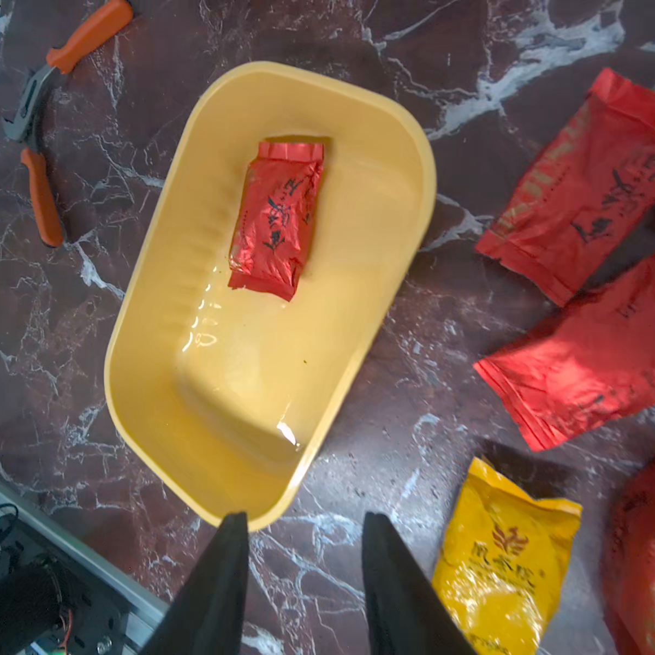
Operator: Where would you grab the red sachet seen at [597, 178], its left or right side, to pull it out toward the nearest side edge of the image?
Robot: Right.
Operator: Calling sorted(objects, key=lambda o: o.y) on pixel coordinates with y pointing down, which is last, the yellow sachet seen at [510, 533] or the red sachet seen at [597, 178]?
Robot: The yellow sachet.
